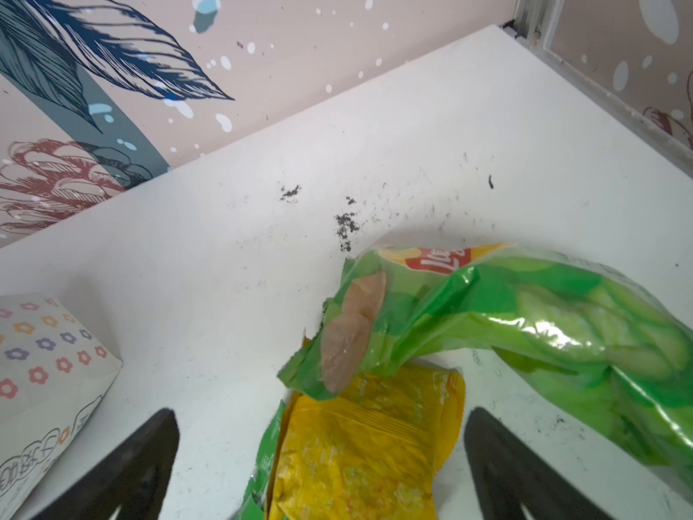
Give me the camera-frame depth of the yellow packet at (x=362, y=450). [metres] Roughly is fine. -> ~0.17 metres
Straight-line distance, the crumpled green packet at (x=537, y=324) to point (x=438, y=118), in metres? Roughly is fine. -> ~0.31 metres
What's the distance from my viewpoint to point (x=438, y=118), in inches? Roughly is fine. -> ~14 inches
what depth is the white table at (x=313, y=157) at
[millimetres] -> ~379 millimetres
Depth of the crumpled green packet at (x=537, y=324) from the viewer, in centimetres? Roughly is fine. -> ~12 centimetres
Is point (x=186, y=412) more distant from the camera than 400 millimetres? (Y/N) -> N
